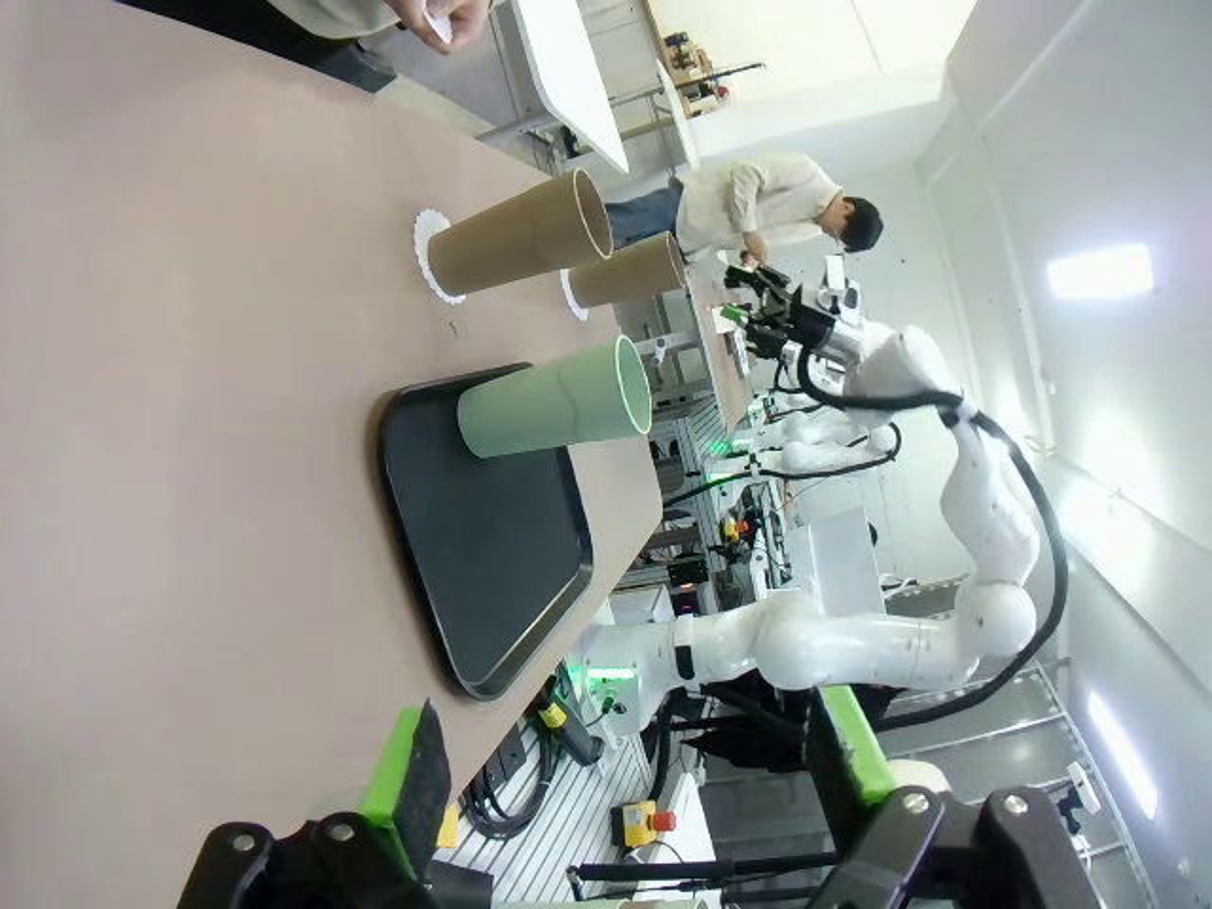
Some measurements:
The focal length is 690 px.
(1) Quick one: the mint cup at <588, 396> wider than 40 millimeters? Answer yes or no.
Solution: yes
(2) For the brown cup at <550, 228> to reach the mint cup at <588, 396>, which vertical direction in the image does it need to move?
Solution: down
